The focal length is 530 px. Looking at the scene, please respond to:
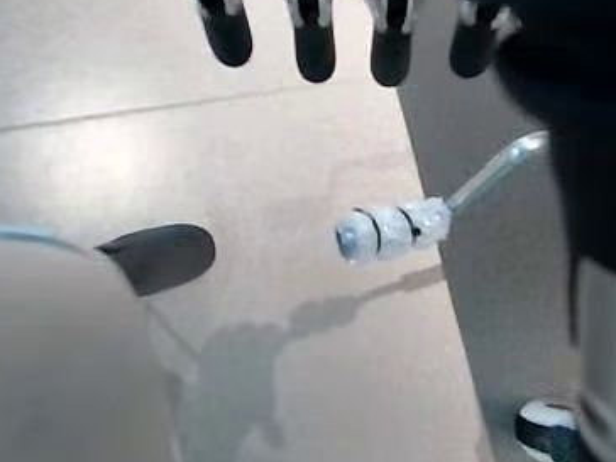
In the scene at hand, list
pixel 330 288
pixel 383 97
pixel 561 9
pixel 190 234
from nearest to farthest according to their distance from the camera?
pixel 561 9 → pixel 190 234 → pixel 330 288 → pixel 383 97

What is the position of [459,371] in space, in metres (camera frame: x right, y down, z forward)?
(0.203, 0.189, 0.686)

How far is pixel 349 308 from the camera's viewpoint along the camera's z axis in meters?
0.66

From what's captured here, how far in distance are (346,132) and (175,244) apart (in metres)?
0.26

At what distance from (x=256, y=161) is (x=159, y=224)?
0.439 ft

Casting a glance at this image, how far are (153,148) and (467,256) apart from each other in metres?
0.42

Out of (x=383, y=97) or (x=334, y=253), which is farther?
(x=383, y=97)

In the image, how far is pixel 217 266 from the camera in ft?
2.06

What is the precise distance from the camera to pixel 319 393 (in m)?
0.63

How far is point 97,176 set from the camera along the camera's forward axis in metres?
0.62

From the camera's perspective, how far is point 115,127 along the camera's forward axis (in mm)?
628

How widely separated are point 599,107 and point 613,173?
11 mm

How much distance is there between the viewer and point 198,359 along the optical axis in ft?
1.99

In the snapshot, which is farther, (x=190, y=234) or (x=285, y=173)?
(x=285, y=173)

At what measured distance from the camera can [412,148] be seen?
2.339 ft

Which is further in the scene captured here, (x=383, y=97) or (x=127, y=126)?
(x=383, y=97)

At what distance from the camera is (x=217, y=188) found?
0.64 meters

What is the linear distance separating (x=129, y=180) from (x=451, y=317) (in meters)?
0.43

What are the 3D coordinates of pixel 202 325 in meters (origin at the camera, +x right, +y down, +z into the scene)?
(-0.118, 0.108, 0.613)

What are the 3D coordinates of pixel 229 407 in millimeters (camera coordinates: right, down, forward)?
(-88, 199, 607)

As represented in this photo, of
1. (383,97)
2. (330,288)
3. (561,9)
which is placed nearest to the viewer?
(561,9)

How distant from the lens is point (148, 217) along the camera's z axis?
2.036ft
